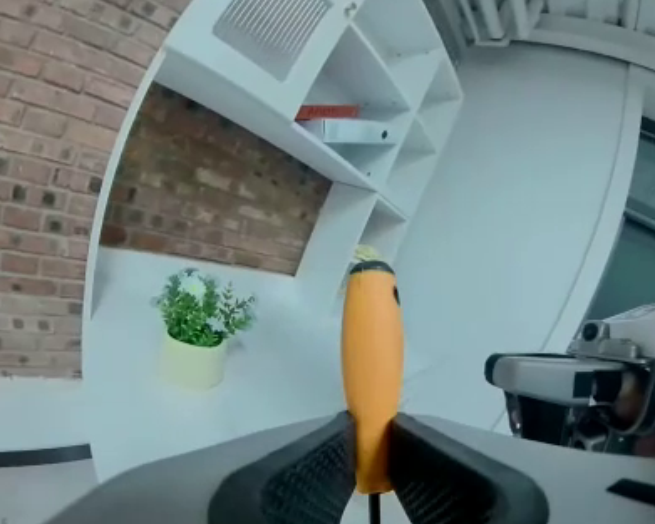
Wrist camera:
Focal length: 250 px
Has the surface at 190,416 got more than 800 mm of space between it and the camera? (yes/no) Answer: no
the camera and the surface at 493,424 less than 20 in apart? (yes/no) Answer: no
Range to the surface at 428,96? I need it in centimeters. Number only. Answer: 102.9
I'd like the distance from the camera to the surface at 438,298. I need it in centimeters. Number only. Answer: 114.8
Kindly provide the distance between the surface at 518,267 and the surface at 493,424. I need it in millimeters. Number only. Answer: 753
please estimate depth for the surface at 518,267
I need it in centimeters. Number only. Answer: 94.2
